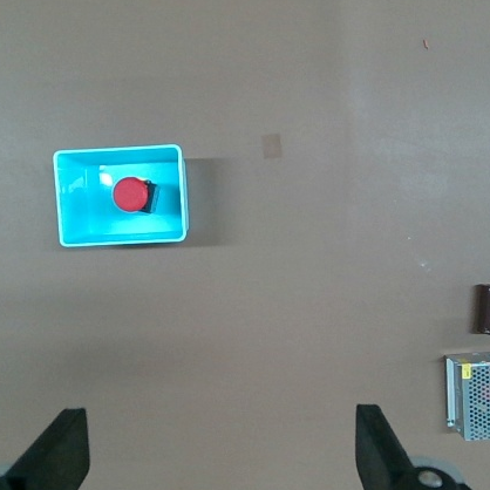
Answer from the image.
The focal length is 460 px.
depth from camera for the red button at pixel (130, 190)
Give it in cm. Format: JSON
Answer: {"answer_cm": 49.8}
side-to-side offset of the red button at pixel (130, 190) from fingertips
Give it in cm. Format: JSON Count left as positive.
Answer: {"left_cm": 12.5}
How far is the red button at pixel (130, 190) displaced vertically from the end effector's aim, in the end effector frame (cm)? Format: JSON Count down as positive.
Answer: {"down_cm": -9.3}
